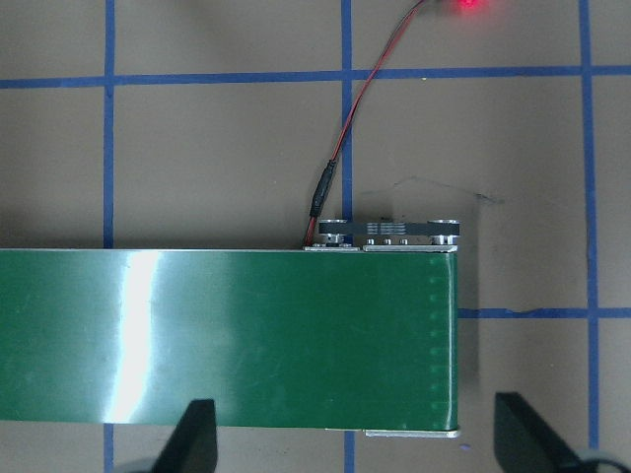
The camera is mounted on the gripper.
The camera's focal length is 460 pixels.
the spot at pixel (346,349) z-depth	384 millimeters
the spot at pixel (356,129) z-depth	453 millimeters
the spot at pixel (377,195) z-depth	452 millimeters
